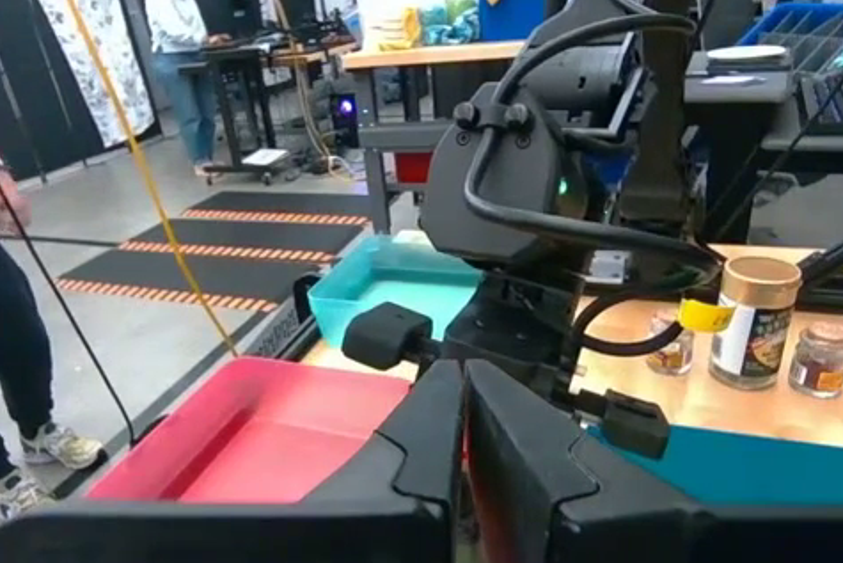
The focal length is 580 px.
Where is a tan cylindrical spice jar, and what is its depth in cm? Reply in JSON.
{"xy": [762, 279], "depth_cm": 48.2}
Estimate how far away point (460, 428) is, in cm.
8.0
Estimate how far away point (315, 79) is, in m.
5.02
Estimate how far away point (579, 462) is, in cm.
6.6
